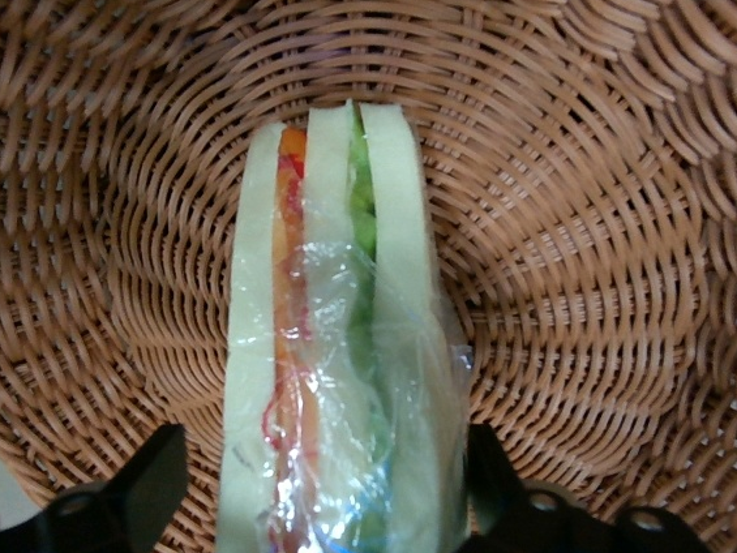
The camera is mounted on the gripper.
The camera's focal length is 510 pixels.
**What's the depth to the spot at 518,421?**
~18.5 cm

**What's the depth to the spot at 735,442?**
~15.4 cm

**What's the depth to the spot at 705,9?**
~10.9 cm

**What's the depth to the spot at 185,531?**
~21.9 cm

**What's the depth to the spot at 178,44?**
~15.8 cm

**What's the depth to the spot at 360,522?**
~10.2 cm

